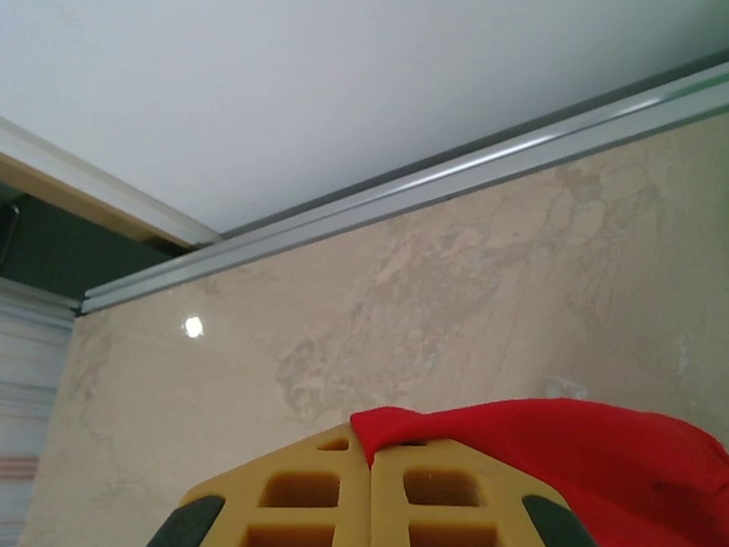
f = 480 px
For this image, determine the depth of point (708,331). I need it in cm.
31.6 cm
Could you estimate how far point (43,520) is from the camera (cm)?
64.0 cm
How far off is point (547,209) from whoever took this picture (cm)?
40.8 cm
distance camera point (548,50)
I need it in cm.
42.4 cm
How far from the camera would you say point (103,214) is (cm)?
68.3 cm
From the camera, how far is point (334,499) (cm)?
7.3 cm
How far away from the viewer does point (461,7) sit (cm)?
38.6 cm
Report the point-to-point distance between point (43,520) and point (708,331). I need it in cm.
79.0 cm
